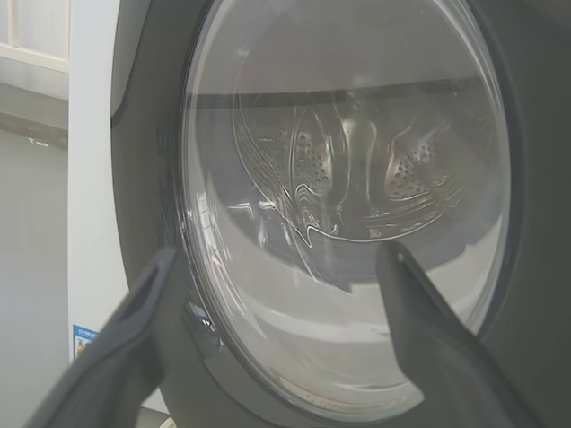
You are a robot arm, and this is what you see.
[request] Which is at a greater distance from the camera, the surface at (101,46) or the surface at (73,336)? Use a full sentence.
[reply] Comparing the surface at (101,46) with the surface at (73,336), the object at greater depth is the surface at (73,336).
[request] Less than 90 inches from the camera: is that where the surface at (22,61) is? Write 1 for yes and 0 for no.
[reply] 1
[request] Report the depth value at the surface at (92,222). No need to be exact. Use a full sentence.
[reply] Relative to the camera, the surface at (92,222) sits at a depth of 20 inches.
